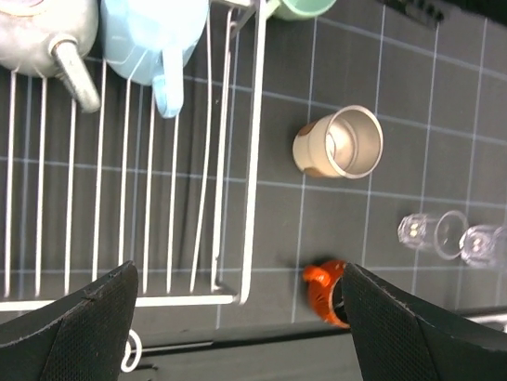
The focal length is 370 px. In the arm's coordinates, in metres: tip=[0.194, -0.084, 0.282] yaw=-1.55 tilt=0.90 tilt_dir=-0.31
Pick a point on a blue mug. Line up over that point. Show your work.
Blue mug: pixel (150, 37)
Where the gripper would land: (145, 231)
Offset right in the picture: about -0.015 m
Offset up in the picture: about 0.146 m
Picture right, in the arm's axes = (cos(yaw), sin(yaw)) = (cos(-1.55), sin(-1.55)) = (0.021, -1.000)
Picture up, in the arm's axes = (-sin(yaw), cos(yaw)) = (1.000, 0.021)
Move = offset right * picture right + offset up * picture up = -0.015 * (0.021, -1.000) + 0.146 * (1.000, 0.021) = (0.146, 0.018) m
Goal = tip + move = (0.194, -0.084) + (0.146, 0.018) = (0.340, -0.066) m
Distance to move = sqrt(0.146^2 + 0.018^2) = 0.147 m
Lined up already (within 0.02 m)? 0.147 >= 0.02, so no
